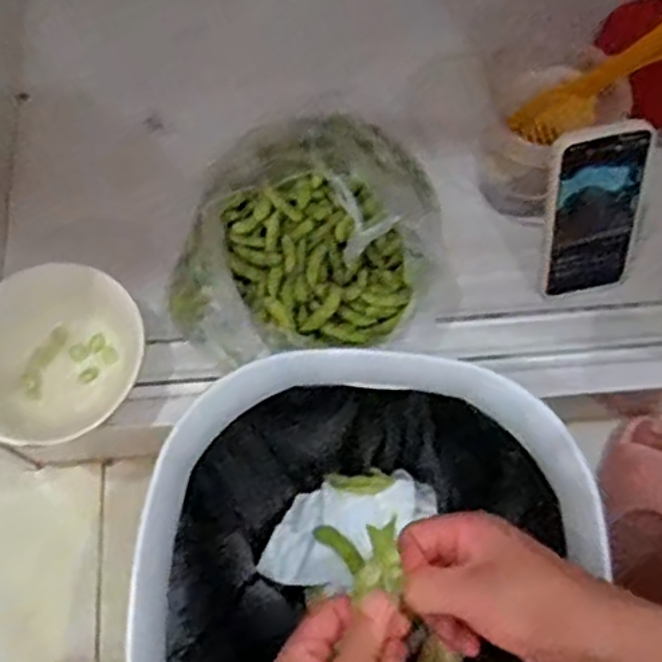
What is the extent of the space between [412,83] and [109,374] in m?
0.394

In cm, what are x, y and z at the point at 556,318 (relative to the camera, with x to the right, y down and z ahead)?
(19.9, -1.2, 69.8)

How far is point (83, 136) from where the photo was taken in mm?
816

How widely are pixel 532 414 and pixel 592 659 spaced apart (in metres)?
0.150

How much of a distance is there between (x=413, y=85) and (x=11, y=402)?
1.525ft

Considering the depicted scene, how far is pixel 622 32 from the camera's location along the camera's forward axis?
0.763m

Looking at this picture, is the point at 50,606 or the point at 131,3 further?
the point at 131,3

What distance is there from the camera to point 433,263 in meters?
0.658

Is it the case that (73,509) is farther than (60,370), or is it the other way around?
(73,509)

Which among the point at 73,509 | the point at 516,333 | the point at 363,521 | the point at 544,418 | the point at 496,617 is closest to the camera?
the point at 496,617

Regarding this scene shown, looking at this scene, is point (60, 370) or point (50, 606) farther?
point (50, 606)

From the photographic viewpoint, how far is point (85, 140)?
2.681 ft

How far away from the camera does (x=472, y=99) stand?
73.1 centimetres

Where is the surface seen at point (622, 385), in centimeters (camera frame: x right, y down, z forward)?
(25.2, 4.7, 68.8)

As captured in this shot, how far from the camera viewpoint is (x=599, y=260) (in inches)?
26.39

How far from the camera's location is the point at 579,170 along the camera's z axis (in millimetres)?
606

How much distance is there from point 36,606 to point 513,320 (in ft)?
1.706

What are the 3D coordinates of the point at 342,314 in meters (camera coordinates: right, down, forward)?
(0.010, -0.015, 0.681)

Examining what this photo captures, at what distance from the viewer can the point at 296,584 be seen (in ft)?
2.015

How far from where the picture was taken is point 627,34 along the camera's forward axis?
29.91 inches

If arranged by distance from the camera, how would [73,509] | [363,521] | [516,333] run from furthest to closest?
[73,509] > [516,333] > [363,521]

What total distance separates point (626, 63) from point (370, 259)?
259 mm

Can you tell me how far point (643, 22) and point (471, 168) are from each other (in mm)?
222
